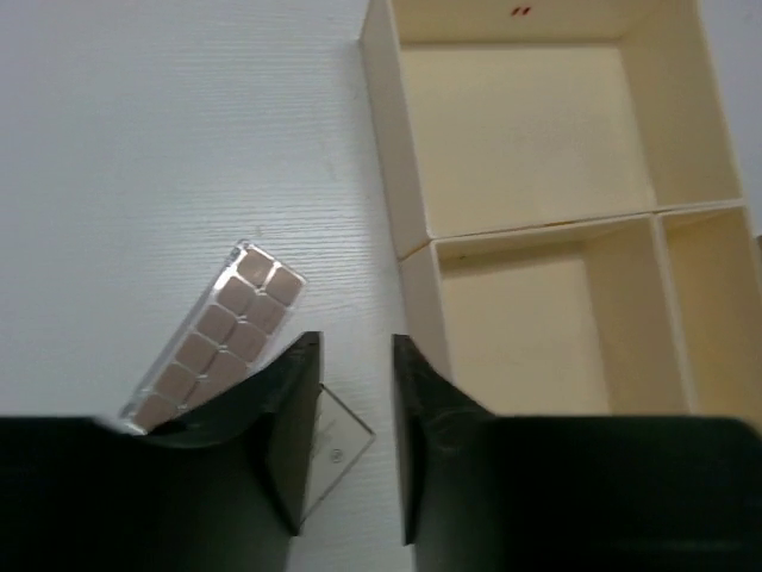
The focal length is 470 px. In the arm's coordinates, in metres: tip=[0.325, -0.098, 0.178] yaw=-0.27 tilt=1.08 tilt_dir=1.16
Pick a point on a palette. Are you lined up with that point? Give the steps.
Palette: pixel (216, 350)
Where the gripper would land if it went straight down: (302, 357)
Gap right in the image ≈ -0.054 m
Gap up in the image ≈ 0.003 m
Image right, in the arm's axes = (cos(yaw), sin(yaw)) = (cos(-0.27), sin(-0.27)) = (0.964, -0.267)
Image up, in the arm's axes = (-sin(yaw), cos(yaw)) = (0.267, 0.964)
Move = gap right × image right + gap up × image up = -0.054 × (0.964, -0.267) + 0.003 × (0.267, 0.964) = (-0.051, 0.017) m
New position = tip + move = (0.325, -0.098) + (-0.051, 0.017) = (0.274, -0.081) m
Length of the move = √((-0.051)² + 0.017²) = 0.054 m
Lined up (within 0.02 m)? 0.054 ≥ 0.02, so no
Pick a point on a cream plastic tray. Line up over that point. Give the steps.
Cream plastic tray: pixel (580, 265)
Where the gripper would land if it went straight down: (302, 357)
Gap right in the image ≈ 0.203 m
Gap up in the image ≈ 0.071 m
Image right, in the arm's axes = (cos(yaw), sin(yaw)) = (cos(-0.27), sin(-0.27)) = (0.964, -0.267)
Image up, in the arm's axes = (-sin(yaw), cos(yaw)) = (0.267, 0.964)
Move = gap right × image right + gap up × image up = 0.203 × (0.964, -0.267) + 0.071 × (0.267, 0.964) = (0.215, 0.014) m
New position = tip + move = (0.325, -0.098) + (0.215, 0.014) = (0.540, -0.084) m
Length of the move = √(0.215² + 0.014²) = 0.215 m
Lined up before moving (within 0.02 m)? 0.215 ≥ 0.02, so no
